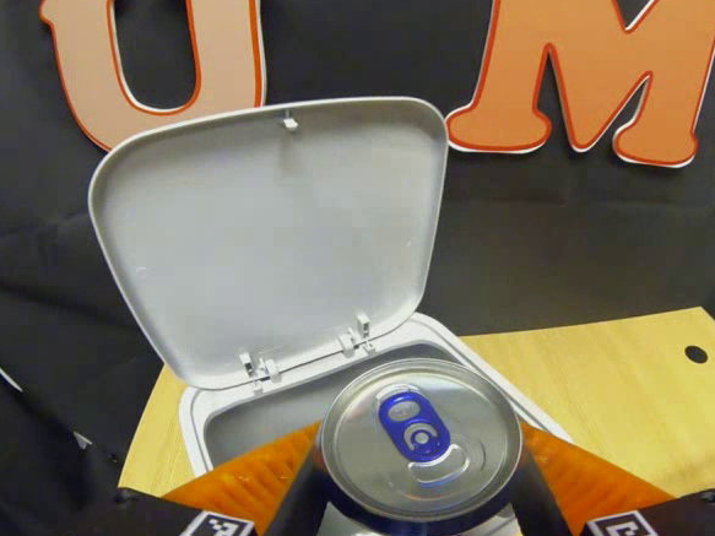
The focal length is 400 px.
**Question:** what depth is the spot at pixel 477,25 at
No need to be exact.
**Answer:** 295 mm

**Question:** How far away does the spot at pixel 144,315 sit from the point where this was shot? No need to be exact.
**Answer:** 207 mm

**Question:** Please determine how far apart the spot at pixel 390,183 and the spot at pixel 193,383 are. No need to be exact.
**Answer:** 210 mm

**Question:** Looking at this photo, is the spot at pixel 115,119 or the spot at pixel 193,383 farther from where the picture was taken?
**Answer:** the spot at pixel 115,119

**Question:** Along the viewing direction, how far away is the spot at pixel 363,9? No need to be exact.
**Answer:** 289 mm

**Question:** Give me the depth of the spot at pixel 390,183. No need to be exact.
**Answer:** 238 mm

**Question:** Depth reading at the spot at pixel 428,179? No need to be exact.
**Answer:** 248 mm

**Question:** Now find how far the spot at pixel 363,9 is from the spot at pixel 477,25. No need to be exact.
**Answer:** 110 mm

